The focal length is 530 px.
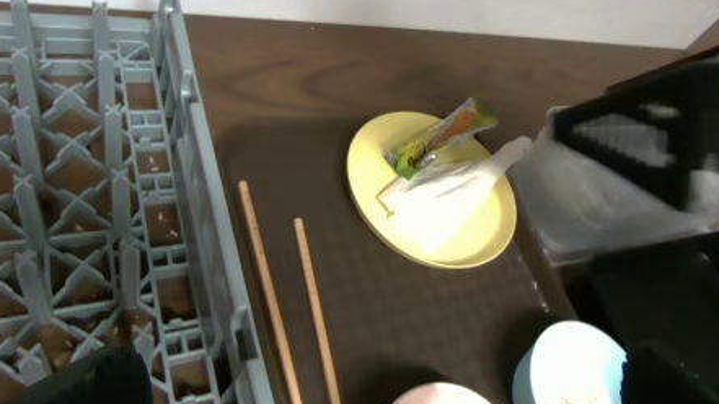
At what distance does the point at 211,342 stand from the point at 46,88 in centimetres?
25.7

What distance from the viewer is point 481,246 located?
20.59 inches

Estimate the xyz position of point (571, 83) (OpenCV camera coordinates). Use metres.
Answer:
(0.312, -0.174, 0.761)

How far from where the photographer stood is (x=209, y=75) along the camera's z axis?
533mm

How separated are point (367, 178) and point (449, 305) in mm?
143

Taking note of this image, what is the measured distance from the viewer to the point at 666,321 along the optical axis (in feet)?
1.85

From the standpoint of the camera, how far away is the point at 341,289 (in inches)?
17.75

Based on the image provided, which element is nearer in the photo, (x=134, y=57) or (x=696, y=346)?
(x=134, y=57)

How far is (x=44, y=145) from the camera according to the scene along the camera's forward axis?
1.368 ft

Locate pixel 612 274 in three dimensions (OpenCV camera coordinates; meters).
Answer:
(0.277, 0.079, 0.572)

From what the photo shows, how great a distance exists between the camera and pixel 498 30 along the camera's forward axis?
0.75 metres

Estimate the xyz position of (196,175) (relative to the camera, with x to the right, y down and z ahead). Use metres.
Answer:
(-0.114, -0.019, 0.377)

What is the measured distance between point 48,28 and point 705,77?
48.7cm

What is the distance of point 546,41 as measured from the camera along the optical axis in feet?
2.64

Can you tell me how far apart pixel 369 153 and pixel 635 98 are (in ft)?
1.03

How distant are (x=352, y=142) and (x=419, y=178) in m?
0.08

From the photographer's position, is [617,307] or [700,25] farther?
[700,25]

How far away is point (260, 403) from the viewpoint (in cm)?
29.0

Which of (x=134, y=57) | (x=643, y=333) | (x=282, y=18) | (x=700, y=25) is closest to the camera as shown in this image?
(x=134, y=57)

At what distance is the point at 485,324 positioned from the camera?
0.48 m

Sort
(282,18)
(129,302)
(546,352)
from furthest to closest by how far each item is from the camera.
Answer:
(282,18) > (546,352) > (129,302)

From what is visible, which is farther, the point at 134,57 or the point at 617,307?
the point at 617,307

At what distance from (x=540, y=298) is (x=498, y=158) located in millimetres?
152
